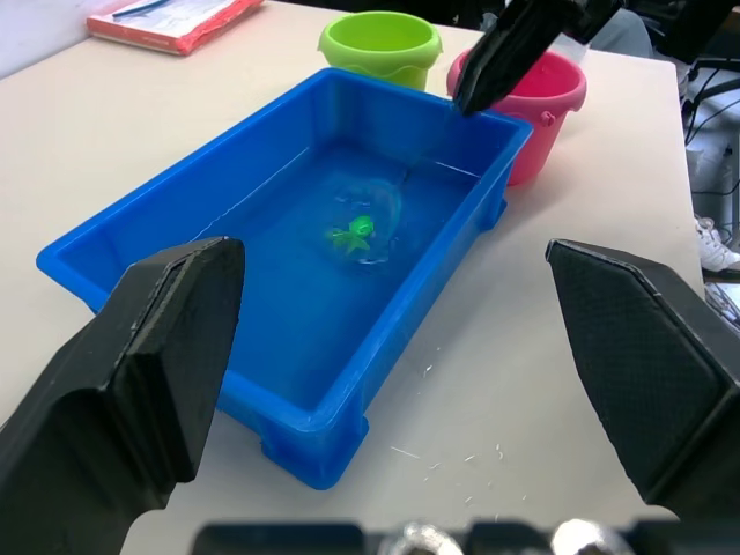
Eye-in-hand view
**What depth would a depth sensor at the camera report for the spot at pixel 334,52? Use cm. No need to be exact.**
38

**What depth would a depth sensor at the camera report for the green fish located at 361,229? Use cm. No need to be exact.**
31

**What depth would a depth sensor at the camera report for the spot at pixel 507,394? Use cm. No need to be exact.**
24

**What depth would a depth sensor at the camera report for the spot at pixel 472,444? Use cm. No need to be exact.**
22

